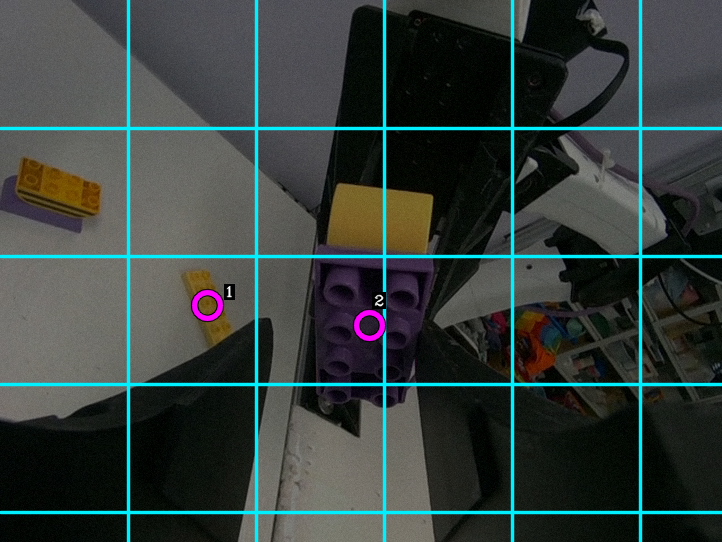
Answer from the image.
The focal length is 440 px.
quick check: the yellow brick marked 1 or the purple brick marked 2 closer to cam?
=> purple brick
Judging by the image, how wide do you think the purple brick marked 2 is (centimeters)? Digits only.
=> 3.1
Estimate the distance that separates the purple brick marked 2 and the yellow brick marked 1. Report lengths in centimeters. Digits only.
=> 38.9
